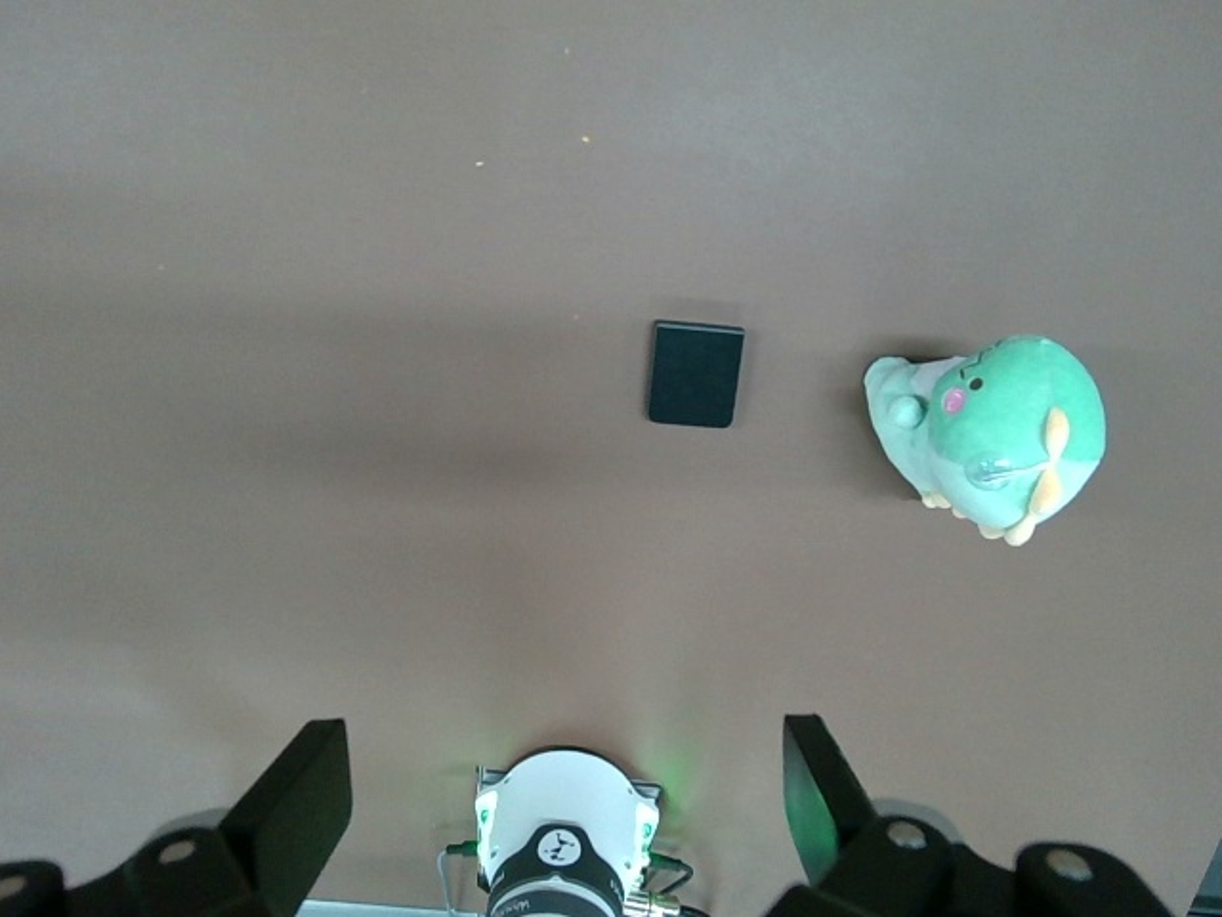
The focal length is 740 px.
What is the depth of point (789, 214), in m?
0.571
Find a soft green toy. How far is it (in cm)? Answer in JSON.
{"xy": [995, 434], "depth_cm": 45.2}
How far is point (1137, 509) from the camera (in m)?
0.642
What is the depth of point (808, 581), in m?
0.676
